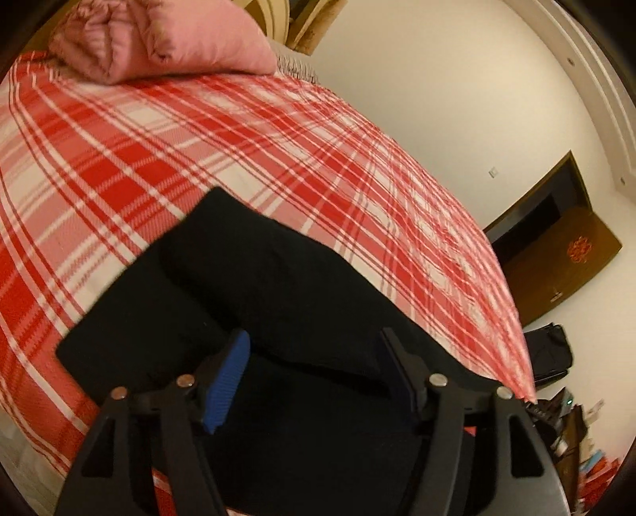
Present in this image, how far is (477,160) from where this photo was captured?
63.66 inches

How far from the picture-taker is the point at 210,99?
29.3 centimetres

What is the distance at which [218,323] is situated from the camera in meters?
0.14

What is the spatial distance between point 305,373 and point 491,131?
2376 millimetres

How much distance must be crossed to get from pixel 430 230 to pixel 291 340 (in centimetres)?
51.0

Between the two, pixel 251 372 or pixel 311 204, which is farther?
pixel 311 204

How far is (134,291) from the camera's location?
11.4 cm

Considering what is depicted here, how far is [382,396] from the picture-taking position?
0.16 m

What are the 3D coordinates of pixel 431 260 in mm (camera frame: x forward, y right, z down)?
(425, 231, -21)

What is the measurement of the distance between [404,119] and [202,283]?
1.93 m

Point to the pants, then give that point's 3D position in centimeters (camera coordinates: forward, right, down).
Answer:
[247, 278], at (15.2, -4.1, 0.4)

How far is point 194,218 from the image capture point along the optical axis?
15.4 centimetres

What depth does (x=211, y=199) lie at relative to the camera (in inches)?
6.67

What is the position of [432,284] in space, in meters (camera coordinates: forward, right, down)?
(0.365, 0.199, 0.022)

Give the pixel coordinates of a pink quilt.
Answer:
(158, 35)

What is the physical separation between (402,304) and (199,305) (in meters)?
0.22

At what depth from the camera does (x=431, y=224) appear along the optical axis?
568mm

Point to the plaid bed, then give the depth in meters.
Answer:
(119, 158), 0.150 meters

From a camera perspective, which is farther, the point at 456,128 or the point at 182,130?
the point at 456,128

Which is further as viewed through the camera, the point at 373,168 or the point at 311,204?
the point at 373,168
